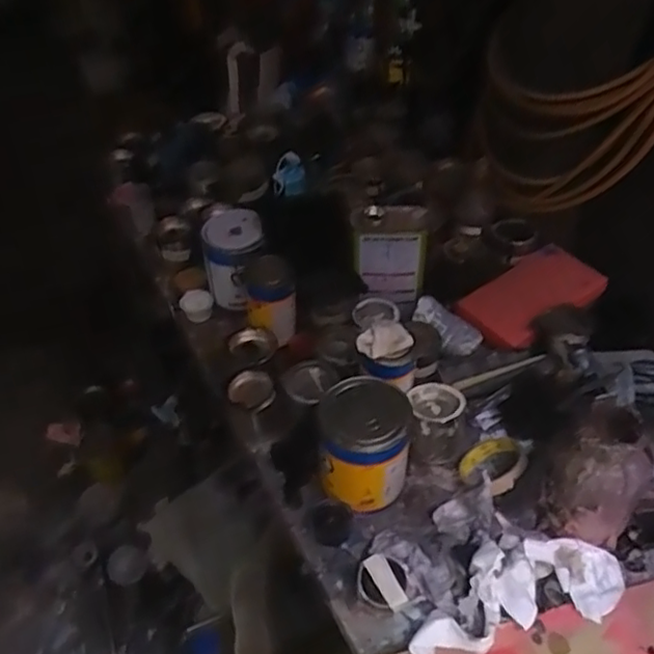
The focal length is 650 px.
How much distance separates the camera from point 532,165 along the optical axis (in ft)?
4.002

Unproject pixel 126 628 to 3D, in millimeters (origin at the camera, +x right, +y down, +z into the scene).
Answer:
(-423, 636, 1363)

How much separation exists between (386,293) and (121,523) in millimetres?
851

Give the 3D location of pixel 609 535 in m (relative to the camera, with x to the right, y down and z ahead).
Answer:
(0.303, 0.223, 0.693)

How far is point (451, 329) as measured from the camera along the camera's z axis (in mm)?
894

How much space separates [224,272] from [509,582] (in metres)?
0.564

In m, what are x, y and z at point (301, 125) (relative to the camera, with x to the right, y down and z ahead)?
(-0.048, -0.378, 1.209)

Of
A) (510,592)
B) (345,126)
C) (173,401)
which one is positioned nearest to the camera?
(510,592)

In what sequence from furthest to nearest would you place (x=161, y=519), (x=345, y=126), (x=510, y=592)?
(x=161, y=519) → (x=345, y=126) → (x=510, y=592)

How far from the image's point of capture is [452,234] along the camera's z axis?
100.8cm

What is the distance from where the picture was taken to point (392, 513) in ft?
2.557

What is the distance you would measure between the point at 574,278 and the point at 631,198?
0.291m

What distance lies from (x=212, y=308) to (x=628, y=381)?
0.593 metres

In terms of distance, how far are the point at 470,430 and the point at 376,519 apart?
0.182 m

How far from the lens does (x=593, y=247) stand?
121.7 centimetres

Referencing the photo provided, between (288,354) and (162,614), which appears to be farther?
(162,614)

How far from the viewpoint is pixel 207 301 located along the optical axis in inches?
39.34

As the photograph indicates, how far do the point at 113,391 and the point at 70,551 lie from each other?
0.403 m

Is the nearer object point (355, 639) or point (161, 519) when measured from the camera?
point (355, 639)

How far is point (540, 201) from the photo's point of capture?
1231 millimetres

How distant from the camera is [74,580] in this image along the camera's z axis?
140.8 cm

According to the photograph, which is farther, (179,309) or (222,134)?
(222,134)

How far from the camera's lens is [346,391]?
733 mm
